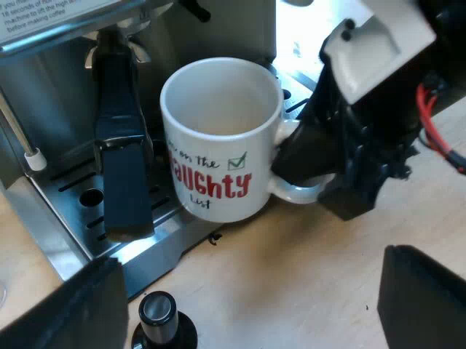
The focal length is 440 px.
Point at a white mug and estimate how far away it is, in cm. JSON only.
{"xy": [218, 138], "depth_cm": 26.4}
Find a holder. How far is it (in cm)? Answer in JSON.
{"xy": [120, 160], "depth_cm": 20.7}
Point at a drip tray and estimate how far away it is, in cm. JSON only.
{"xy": [80, 196], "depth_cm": 36.4}
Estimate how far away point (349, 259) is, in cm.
40.4
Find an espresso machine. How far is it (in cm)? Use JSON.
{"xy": [58, 87], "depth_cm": 34.2}
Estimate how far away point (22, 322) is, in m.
0.084
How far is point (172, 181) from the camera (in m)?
0.379
